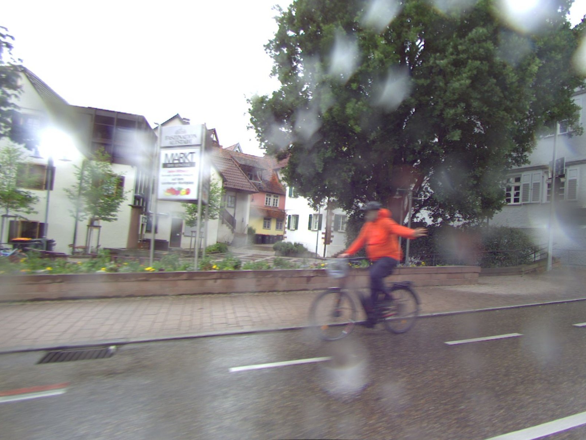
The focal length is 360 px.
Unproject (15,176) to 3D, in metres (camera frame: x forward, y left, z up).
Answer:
(20.60, 14.95, 2.25)

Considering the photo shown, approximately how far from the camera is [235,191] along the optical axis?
35.9 metres

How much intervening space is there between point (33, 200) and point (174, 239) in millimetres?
9857

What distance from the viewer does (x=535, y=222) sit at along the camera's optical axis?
1566 centimetres

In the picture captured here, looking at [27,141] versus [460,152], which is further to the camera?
[460,152]

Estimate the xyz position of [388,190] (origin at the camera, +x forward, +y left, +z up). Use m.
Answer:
(14.01, -3.75, 1.13)

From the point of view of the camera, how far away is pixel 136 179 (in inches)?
938

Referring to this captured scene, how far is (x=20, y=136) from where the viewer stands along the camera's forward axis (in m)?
10.4

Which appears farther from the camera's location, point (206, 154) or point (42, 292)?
point (206, 154)

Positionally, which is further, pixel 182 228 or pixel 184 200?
pixel 182 228

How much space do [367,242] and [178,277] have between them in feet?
26.8

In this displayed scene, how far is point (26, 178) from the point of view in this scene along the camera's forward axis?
2027cm

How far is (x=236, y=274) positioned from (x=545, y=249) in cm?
1166

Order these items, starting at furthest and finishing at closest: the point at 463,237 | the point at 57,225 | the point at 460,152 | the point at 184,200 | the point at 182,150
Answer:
the point at 57,225, the point at 463,237, the point at 460,152, the point at 184,200, the point at 182,150

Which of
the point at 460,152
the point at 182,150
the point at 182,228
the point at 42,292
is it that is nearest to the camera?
the point at 42,292

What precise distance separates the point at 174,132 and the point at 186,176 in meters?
1.15

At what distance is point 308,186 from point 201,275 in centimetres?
833

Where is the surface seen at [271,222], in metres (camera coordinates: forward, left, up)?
(42.43, 2.47, -0.27)

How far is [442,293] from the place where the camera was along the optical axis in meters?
8.05

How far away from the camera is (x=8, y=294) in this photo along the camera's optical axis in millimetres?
7084

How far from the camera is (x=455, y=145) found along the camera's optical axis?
11102 millimetres

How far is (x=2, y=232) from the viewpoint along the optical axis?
22.2 m

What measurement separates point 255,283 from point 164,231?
23180mm
